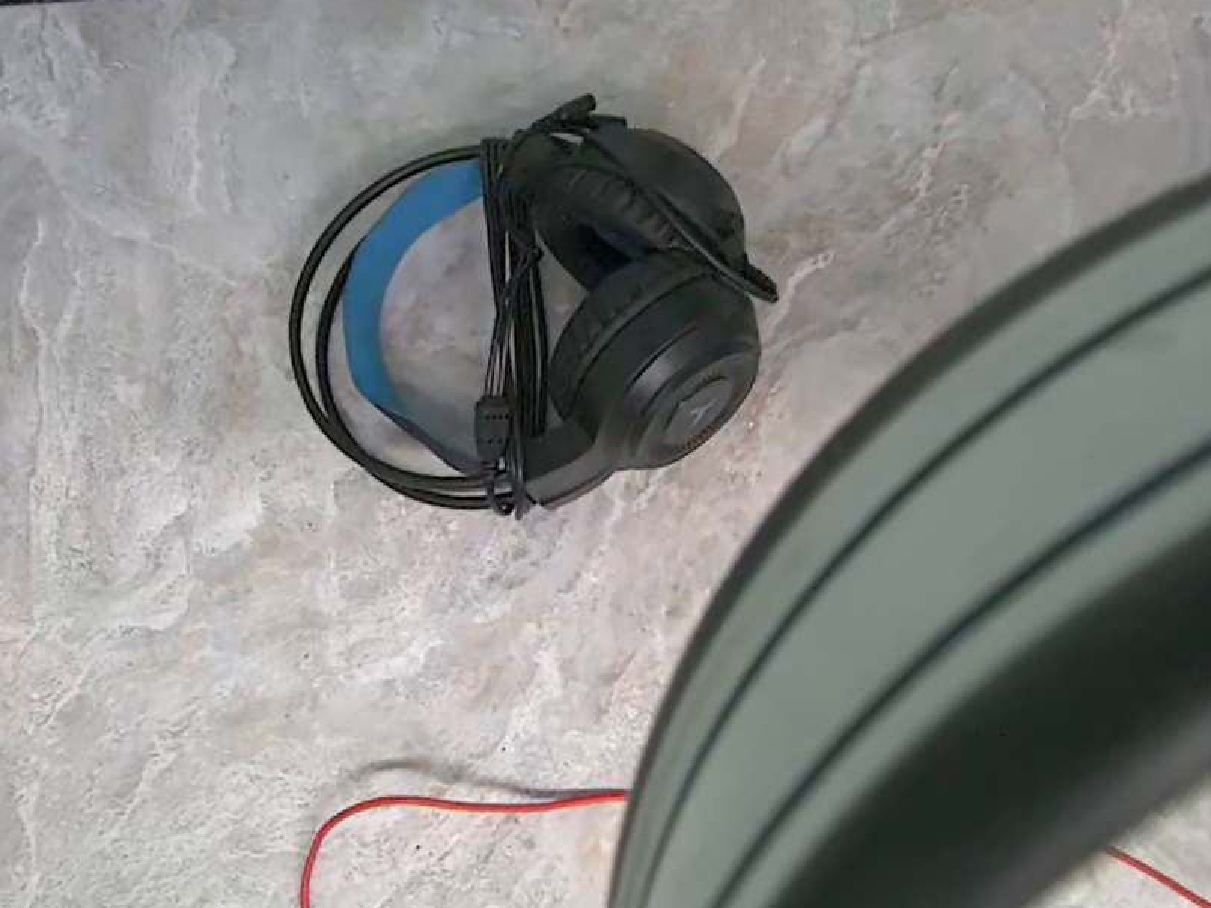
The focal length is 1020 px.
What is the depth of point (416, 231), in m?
0.515
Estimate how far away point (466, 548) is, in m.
0.494
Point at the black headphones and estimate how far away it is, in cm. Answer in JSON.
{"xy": [612, 402], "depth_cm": 43.4}
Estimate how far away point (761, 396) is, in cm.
52.7
